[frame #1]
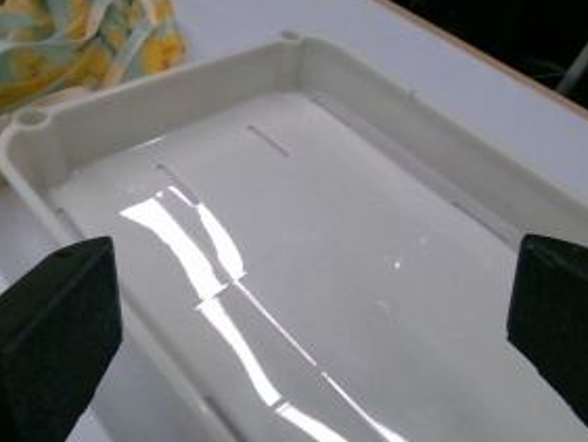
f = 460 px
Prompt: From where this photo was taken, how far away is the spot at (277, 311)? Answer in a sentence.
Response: The picture puts the spot at (277, 311) at a depth of 0.198 metres.

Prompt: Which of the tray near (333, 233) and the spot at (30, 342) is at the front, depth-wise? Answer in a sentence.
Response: Of the tray near (333, 233) and the spot at (30, 342), the camera is closer to the spot at (30, 342).

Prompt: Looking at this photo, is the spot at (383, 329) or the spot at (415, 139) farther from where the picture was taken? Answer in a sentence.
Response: As for the spot at (383, 329) and the spot at (415, 139), the farther away is the spot at (415, 139).

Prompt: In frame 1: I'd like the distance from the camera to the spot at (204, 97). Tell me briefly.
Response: The depth at the spot at (204, 97) is 0.264 metres.

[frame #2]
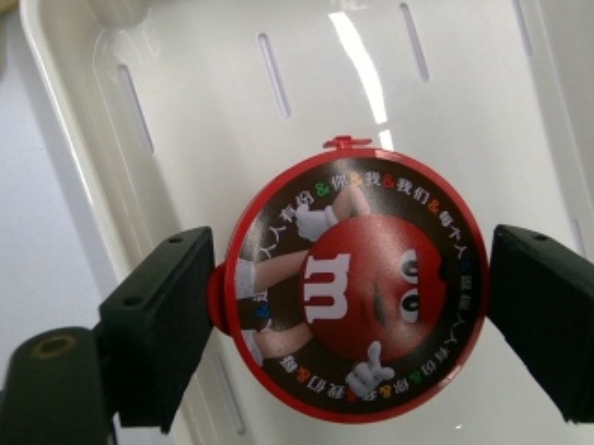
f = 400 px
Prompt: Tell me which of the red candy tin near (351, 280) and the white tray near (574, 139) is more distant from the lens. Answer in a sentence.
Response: Comparing the red candy tin near (351, 280) with the white tray near (574, 139), the object at greater depth is the white tray.

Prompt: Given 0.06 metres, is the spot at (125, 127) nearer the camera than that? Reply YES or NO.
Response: NO

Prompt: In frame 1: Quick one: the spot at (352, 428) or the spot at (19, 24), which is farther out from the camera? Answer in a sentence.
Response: For the spot at (19, 24) versus the spot at (352, 428), the deeper object is the spot at (19, 24).

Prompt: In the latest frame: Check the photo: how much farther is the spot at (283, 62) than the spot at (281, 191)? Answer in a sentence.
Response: Compared with the spot at (281, 191), the spot at (283, 62) is farther from the lens by 0.090 metres.

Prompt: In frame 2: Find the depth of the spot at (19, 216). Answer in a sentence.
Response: The range from the camera to the spot at (19, 216) is 0.152 metres.

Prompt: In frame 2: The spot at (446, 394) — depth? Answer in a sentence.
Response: From the look of it, the spot at (446, 394) is 0.178 metres from the camera.

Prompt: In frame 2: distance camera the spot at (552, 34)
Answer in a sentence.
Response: The range from the camera to the spot at (552, 34) is 0.178 metres.

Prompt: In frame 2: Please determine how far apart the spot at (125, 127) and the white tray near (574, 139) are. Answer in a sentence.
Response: As the crow flies, the spot at (125, 127) to the white tray near (574, 139) is 0.199 metres.

